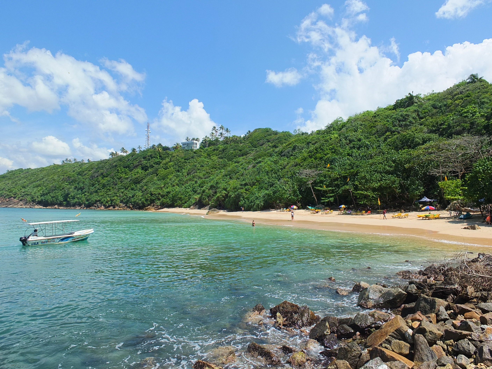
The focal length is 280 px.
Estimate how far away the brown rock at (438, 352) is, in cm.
502.3
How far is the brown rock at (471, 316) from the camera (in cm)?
629.7
